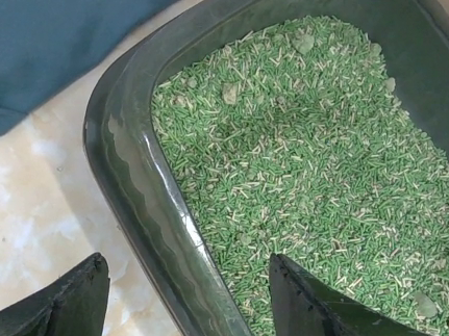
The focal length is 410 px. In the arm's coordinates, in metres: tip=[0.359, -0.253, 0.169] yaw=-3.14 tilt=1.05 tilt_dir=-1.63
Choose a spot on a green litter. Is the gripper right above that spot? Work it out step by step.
Green litter: at (298, 155)
Where the gripper would land: (177, 270)
Gap right in the picture ≈ 0.090 m
Gap up in the picture ≈ 0.083 m
Picture right, in the arm's axes = (cos(yaw), sin(yaw)) = (cos(-3.14), sin(-3.14)) = (-1.000, -0.002)
Picture up, in the arm's axes = (-sin(yaw), cos(yaw)) = (0.002, -1.000)
Move = gap right × picture right + gap up × picture up = 0.090 × (-1.000, -0.002) + 0.083 × (0.002, -1.000) = (-0.090, -0.083) m
New position = tip + move = (0.359, -0.253) + (-0.090, -0.083) = (0.269, -0.336) m
Distance to move = √((-0.090)² + (-0.083)²) = 0.122 m
Lined up (within 0.02 m)? 0.122 ≥ 0.02, so no
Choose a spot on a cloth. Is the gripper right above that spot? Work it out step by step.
Cloth: at (6, 32)
Where the gripper would land: (177, 270)
Gap right in the picture ≈ -0.114 m
Gap up in the picture ≈ 0.160 m
Picture right, in the arm's axes = (cos(yaw), sin(yaw)) = (cos(-3.14), sin(-3.14)) = (-1.000, -0.002)
Picture up, in the arm's axes = (-sin(yaw), cos(yaw)) = (0.002, -1.000)
Move = gap right × picture right + gap up × picture up = -0.114 × (-1.000, -0.002) + 0.160 × (0.002, -1.000) = (0.114, -0.160) m
New position = tip + move = (0.359, -0.253) + (0.114, -0.160) = (0.473, -0.413) m
Distance to move = √(0.114² + (-0.160)²) = 0.196 m
Lined up (within 0.02 m)? 0.196 ≥ 0.02, so no
